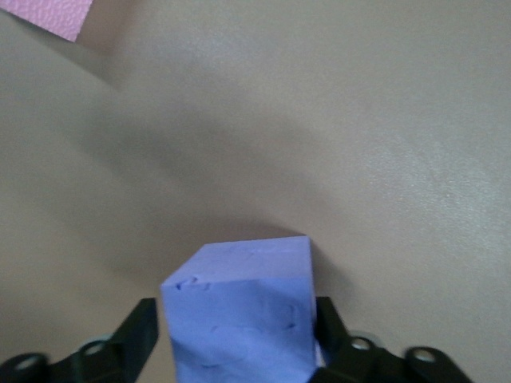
<question>The pale pink block seen at (61, 16) — how far ahead of the fingertips along the approach axis?
a) 7.9 cm b) 4.2 cm c) 2.2 cm</question>
<answer>c) 2.2 cm</answer>
<question>how much sideways and how much vertical for the gripper to target the pale pink block seen at (61, 16)
a) 9.6 cm to the left; 15.5 cm down b) 9.6 cm to the left; 15.5 cm up c) 9.6 cm to the right; 15.5 cm down d) 9.6 cm to the right; 15.5 cm up</question>
<answer>b) 9.6 cm to the left; 15.5 cm up</answer>
<question>How far to the side of the end effector does the light-blue block seen at (240, 307) lie (cm)?</question>
<answer>0.4 cm to the right</answer>
